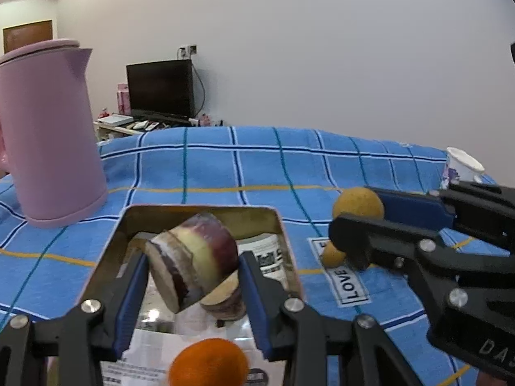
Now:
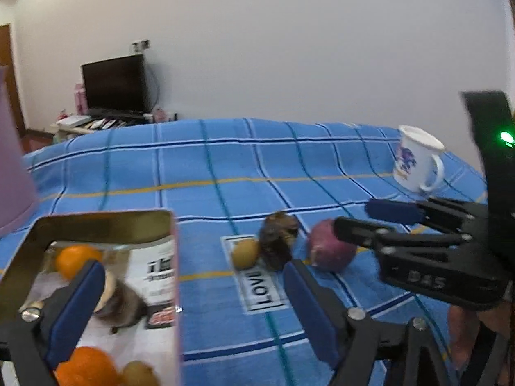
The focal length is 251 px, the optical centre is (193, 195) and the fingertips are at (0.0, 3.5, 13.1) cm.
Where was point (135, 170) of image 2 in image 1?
[215, 170]
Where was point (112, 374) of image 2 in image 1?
[242, 367]
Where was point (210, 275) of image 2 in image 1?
[303, 272]
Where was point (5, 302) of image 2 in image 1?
[93, 294]
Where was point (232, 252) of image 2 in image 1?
[322, 252]
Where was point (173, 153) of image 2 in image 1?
[250, 156]
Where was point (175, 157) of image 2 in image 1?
[252, 161]
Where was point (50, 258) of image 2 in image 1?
[134, 249]
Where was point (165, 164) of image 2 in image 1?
[244, 167]
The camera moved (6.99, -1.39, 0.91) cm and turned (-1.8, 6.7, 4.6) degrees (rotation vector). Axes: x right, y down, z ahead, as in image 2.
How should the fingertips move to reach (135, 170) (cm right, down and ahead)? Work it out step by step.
In image 1: (215, 170)
Lens distortion: small
With the camera's turn undone = (215, 170) rotated by (1.8, -6.7, -4.6) degrees = (183, 162)
Parallax in x = 183 - 135 = 48 px
Pixels from centre = 183 - 193 = -10 px
Depth = (focal length · move right - pixels from centre · move ahead) / parallax = (251 · 6.99 - (-10) · 0.91) / 48 = (1754.49 - (-9.1)) / 48 = 1763.59 / 48 = 36.7 cm
Right of the camera = (x - centre x) · depth / focal length = (135 - 193) · 36.7 / 251 = -8.5 cm
Down from the camera = (y - centre y) · depth / focal length = (170 - 195) · 36.7 / 251 = -3.7 cm
From the fingertips = (right, down, depth) - fingertips = (-8.5, -3.7, 36.7) - (0.0, 3.5, 13.1) = (-8.5, -7.2, 23.6) cm
Between the fingers? no
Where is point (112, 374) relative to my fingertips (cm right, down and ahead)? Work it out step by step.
In image 1: (242, 367)
Lens distortion: too large to triangulate
Depth ≈ 11.3 cm
Right of the camera ≈ -4.7 cm
Down from the camera ≈ 10.5 cm
From the fingertips = (right, down, depth) - fingertips = (-4.7, 10.5, 11.3) - (0.0, 3.5, 13.1) = (-4.7, 7.0, -1.8) cm
Between the fingers? no
